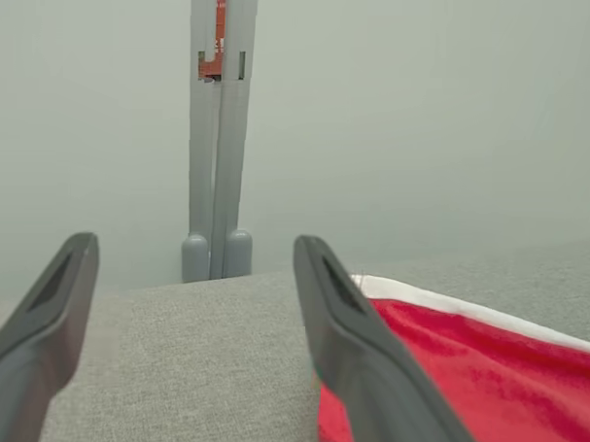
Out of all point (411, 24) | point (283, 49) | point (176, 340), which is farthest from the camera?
point (411, 24)

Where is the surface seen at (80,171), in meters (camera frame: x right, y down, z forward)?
(-0.273, -0.065, 0.573)

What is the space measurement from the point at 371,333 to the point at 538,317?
365mm

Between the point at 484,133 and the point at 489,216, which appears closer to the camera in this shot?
the point at 484,133

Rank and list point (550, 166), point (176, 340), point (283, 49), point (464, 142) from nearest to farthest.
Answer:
point (176, 340), point (283, 49), point (464, 142), point (550, 166)

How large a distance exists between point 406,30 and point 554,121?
13.05 inches

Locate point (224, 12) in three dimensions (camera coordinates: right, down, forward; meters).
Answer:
(-0.085, -0.253, 0.573)

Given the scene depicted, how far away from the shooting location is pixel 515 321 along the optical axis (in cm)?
32.5

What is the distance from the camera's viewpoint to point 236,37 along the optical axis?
0.59 metres

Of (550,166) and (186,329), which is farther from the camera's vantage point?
(550,166)

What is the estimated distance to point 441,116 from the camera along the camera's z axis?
29.93 inches

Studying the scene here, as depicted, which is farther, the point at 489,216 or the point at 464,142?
the point at 489,216

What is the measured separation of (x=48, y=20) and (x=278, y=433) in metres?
0.48

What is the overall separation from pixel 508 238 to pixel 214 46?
642mm

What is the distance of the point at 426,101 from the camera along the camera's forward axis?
73.7 cm

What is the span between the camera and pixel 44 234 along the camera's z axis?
23.21 inches

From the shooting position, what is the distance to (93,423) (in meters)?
0.25

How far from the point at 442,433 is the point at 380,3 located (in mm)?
652

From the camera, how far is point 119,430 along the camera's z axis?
24.5 centimetres

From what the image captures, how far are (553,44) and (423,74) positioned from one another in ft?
0.70

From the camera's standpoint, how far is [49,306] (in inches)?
3.09

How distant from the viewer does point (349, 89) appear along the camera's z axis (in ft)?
2.23

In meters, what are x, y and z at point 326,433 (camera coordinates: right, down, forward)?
(0.015, 0.106, 0.246)
